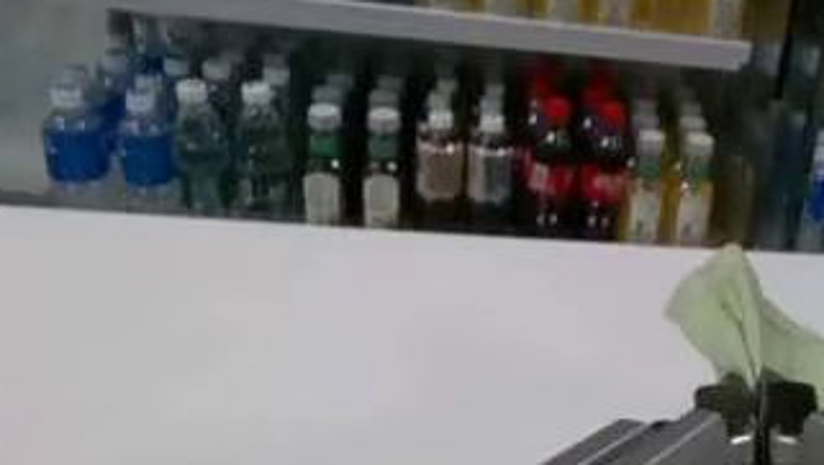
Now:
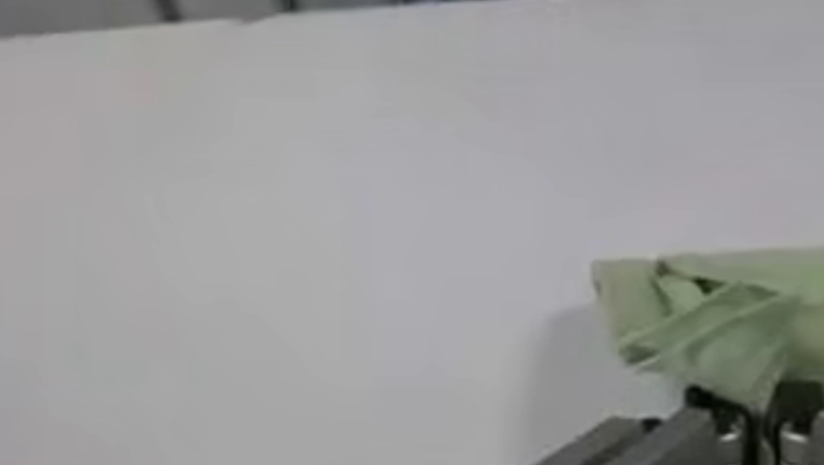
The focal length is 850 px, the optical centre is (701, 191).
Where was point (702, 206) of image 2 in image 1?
out of view
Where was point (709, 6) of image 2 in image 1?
[493, 274]
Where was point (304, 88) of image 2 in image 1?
out of view
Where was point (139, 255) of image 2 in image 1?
out of view
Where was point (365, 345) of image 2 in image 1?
out of view
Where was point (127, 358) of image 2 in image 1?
out of view
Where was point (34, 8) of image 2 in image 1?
out of view
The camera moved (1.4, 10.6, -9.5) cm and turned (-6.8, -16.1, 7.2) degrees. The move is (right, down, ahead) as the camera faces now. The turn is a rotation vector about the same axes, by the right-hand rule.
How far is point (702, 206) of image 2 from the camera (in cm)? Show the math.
In image 1: out of view, so can't triangulate
Depth by eye ≈ 33.3 cm
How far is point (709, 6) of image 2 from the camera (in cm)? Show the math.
In image 1: (493, 274)
Lens distortion: small
With the camera's turn undone = (493, 274) rotated by (6.8, 16.1, -7.2) degrees = (741, 181)
Shift in y = 181 - 6 = 175 px
Pixels from centre = 181 - 191 = -10 px
Depth = (focal length · move down - pixels from centre · move ahead) / shift = (850 · 10.6 - (-10) · (-9.5)) / 175 = (9010 - 95) / 175 = 8915 / 175 = 50.9 cm
